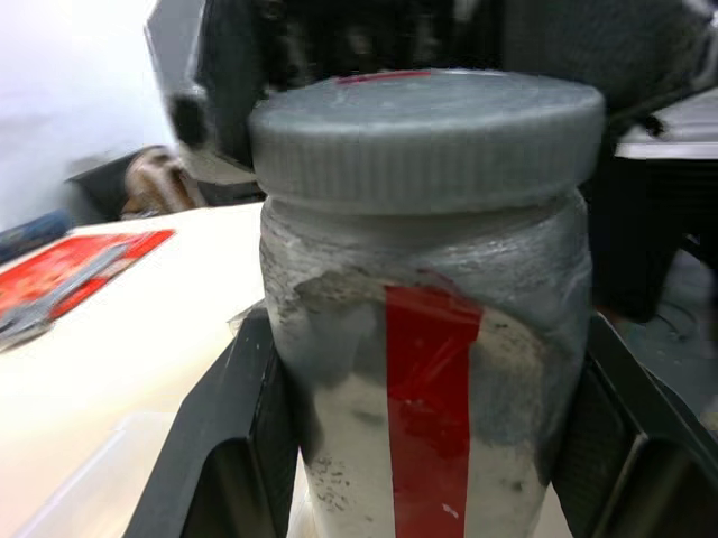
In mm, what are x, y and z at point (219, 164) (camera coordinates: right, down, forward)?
(-17, -13, 54)

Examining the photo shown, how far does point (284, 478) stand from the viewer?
2.84 inches

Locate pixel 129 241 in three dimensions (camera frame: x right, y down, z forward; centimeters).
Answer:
(-38.2, -4.6, 74.2)

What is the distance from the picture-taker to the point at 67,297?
1.805ft

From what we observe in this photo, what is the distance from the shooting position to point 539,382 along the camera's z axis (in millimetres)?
61

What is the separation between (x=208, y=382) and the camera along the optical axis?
0.218 ft

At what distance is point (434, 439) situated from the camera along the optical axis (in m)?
0.06

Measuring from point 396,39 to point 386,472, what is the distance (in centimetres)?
7.6

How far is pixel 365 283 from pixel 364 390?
0.053 feet

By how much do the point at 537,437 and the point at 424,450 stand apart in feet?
0.06

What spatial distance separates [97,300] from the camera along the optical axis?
530 mm

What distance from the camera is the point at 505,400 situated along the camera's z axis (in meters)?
0.06

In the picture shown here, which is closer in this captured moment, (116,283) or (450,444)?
(450,444)

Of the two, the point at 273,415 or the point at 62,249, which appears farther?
the point at 62,249

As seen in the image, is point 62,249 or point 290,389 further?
point 62,249

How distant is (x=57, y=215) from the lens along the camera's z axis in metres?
0.86

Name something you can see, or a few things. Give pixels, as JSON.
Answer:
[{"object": "box", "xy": [95, 476]}]
